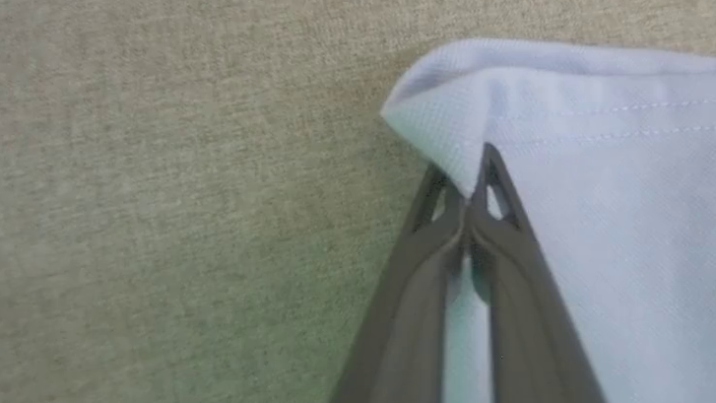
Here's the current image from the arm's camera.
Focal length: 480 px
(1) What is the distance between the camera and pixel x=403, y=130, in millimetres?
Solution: Close to 104 millimetres.
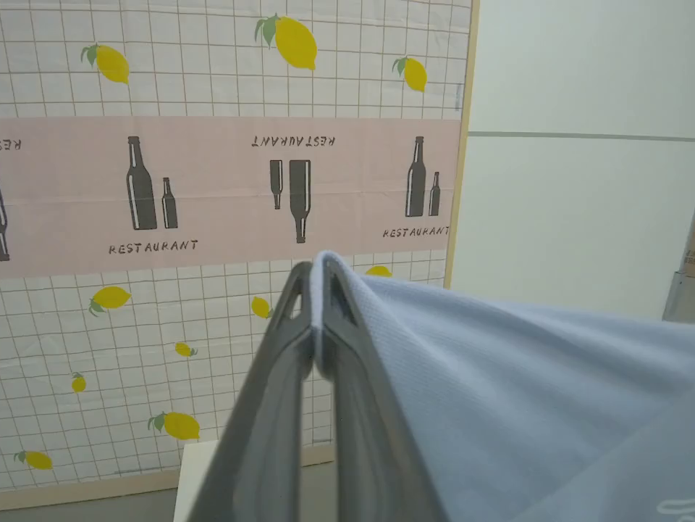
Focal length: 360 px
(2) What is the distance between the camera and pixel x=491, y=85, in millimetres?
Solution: Close to 969 millimetres.
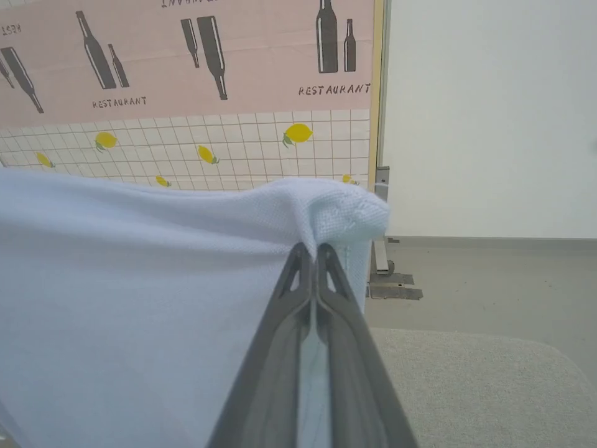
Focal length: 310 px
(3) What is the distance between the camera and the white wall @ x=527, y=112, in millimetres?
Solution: Close to 789 millimetres.
